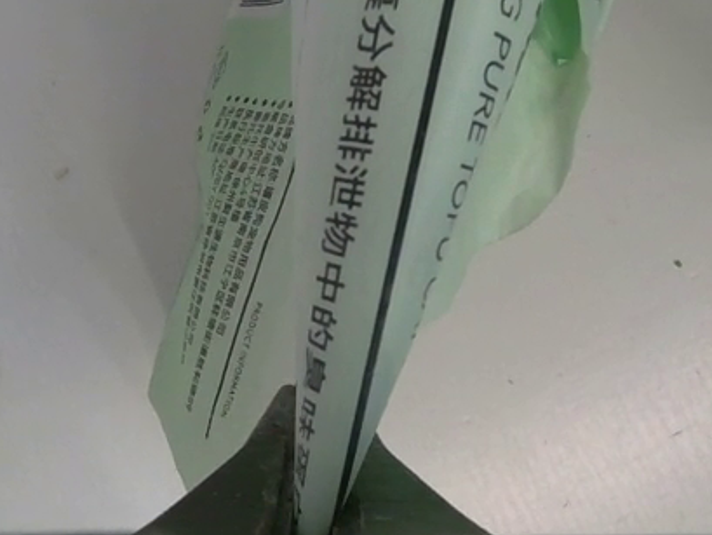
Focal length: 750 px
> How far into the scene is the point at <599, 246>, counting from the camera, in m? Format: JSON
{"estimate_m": 0.275}
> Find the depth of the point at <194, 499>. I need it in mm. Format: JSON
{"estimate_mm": 88}
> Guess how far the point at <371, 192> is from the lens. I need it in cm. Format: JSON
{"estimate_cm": 9.0}
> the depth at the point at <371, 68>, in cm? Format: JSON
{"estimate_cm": 8.9}
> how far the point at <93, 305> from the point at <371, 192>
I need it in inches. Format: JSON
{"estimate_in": 9.0}
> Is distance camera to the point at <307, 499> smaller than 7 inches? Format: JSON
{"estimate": true}
